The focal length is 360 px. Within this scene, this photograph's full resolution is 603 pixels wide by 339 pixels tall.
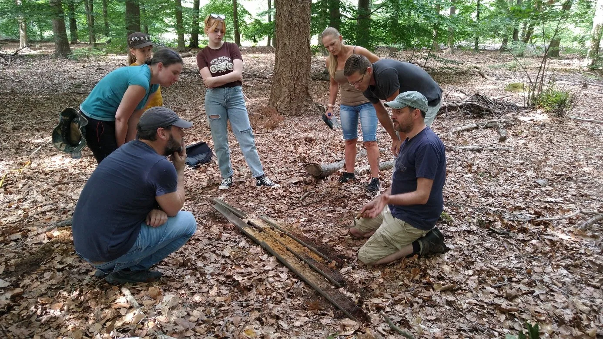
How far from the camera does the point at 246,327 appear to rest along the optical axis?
103 inches

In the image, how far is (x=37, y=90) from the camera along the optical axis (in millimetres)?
9945

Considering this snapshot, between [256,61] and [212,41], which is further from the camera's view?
[256,61]

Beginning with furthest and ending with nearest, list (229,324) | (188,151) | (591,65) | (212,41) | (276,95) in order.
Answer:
(591,65) > (276,95) > (188,151) > (212,41) > (229,324)

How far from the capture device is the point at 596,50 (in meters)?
12.1

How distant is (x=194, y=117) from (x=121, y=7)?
1642cm

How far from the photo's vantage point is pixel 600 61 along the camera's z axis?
39.6 feet

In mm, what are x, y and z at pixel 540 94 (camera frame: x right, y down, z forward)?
(5446, -1709, 8102)

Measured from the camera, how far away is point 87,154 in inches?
251

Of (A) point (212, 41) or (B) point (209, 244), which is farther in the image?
(A) point (212, 41)

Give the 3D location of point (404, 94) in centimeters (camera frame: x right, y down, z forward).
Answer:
(89, -65, 308)

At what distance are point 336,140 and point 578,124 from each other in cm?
508

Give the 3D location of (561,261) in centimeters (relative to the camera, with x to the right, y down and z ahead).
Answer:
(243, 86, 331)

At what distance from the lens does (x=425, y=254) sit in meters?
3.47

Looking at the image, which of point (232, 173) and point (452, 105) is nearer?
point (232, 173)

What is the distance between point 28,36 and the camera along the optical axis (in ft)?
62.6

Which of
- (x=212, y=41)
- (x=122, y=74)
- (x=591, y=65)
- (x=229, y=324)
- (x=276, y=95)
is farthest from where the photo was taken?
(x=591, y=65)

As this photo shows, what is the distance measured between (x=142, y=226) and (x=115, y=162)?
0.54 m

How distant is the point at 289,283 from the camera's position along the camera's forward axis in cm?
315

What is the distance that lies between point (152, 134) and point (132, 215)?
0.63 m

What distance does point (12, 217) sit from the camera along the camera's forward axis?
4109mm

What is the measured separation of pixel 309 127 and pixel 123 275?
534 centimetres

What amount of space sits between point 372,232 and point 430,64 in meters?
13.4
